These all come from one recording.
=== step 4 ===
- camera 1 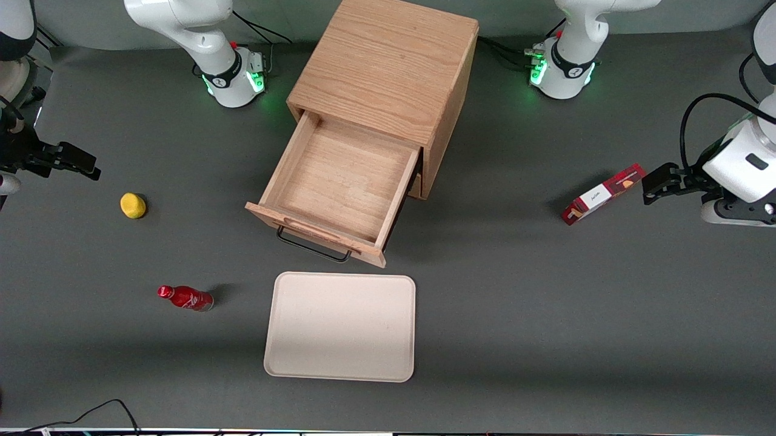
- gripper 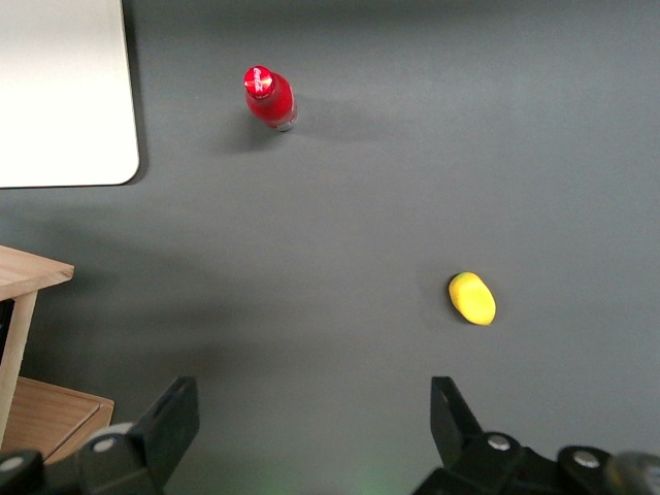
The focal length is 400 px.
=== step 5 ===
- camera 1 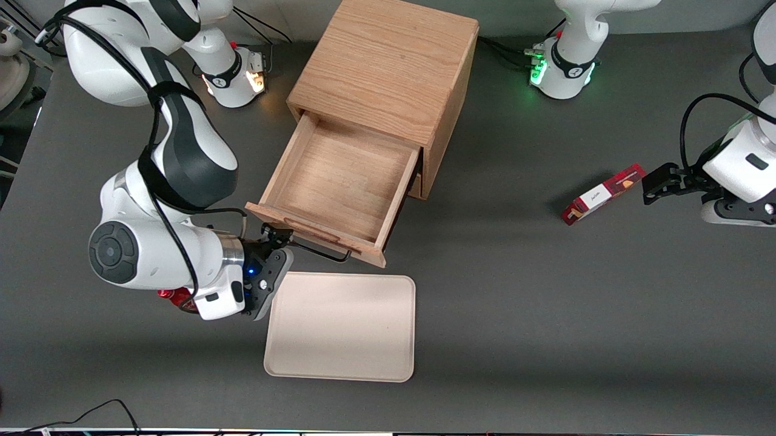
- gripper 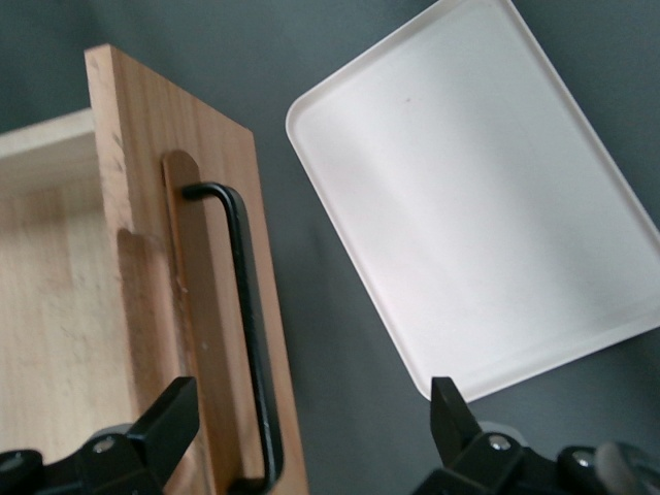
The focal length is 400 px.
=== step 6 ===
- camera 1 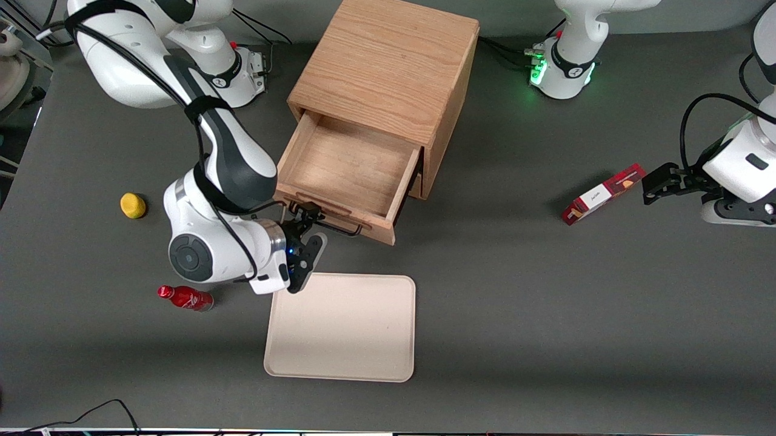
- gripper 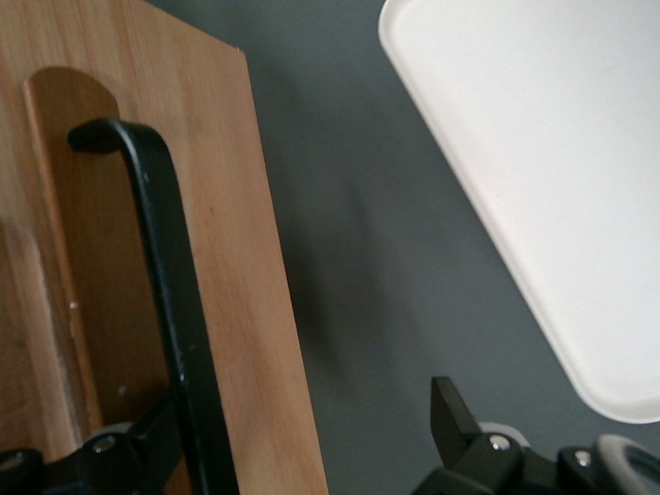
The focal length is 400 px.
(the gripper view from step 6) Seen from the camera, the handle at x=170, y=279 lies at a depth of 110 mm.
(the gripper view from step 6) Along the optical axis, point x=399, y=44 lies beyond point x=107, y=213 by 204 mm.
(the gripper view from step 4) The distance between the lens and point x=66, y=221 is 562 mm.
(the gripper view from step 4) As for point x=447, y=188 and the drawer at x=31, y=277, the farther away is point x=447, y=188.
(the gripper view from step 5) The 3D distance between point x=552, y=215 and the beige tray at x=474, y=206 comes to 74 mm.
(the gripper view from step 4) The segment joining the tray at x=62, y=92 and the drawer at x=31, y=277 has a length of 304 mm.
